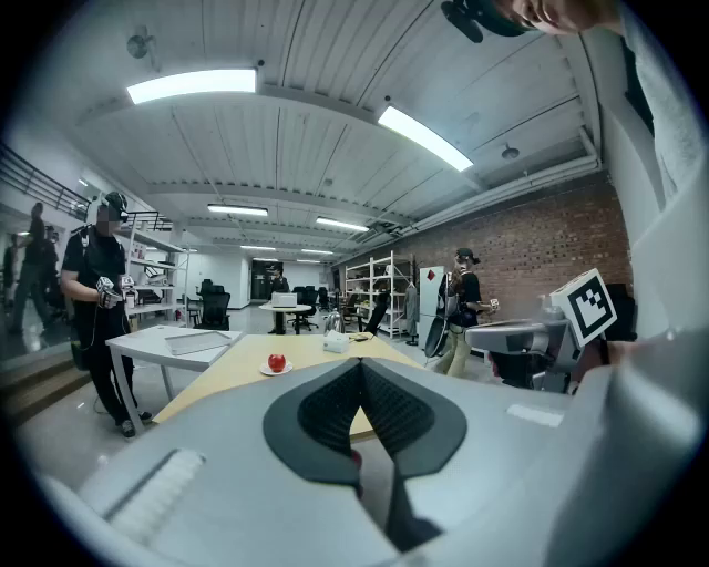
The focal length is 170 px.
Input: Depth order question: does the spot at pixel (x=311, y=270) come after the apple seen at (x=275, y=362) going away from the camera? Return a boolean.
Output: True
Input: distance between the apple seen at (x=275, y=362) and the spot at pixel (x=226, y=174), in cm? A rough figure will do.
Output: My estimate is 301 cm.
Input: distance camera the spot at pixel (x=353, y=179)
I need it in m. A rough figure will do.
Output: It's 2.48 m away.
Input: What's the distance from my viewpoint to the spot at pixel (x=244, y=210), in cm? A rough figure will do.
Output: It's about 264 cm away.
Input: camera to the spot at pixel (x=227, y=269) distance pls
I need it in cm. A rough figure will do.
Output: 502 cm from the camera.
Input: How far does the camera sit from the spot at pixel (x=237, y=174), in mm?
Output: It's about 2080 mm away.
